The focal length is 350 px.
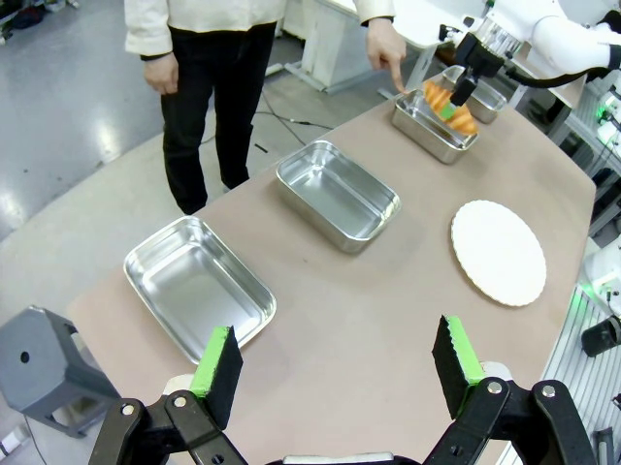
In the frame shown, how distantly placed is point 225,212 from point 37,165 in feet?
5.816

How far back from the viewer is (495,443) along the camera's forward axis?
0.415 meters

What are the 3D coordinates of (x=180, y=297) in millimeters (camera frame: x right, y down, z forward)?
(-176, 82, 453)

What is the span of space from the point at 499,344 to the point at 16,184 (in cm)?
221.6

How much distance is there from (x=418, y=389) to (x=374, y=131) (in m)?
0.513

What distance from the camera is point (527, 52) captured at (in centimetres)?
131.1

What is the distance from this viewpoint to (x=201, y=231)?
46.9 cm

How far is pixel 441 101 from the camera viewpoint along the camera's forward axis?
645 millimetres

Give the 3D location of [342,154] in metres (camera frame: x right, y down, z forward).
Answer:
(0.053, -0.139, 0.576)

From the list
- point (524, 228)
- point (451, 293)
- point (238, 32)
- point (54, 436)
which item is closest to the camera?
point (451, 293)

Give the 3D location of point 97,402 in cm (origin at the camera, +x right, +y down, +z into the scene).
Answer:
(-75.9, 58.9, 99.7)

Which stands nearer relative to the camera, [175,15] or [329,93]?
[175,15]

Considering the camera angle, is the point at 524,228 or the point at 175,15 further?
the point at 175,15

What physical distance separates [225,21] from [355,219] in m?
0.600

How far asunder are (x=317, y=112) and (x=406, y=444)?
6.593 ft

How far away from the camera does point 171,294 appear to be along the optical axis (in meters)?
0.452

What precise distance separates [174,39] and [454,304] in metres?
0.874

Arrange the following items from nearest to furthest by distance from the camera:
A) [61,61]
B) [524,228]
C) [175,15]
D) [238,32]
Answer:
1. [524,228]
2. [175,15]
3. [238,32]
4. [61,61]

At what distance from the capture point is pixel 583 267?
2.670 feet

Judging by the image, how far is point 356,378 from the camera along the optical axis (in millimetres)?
442

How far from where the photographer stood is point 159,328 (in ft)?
1.394

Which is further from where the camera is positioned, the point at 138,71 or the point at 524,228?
the point at 138,71

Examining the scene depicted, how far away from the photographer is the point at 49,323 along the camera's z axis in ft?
2.545
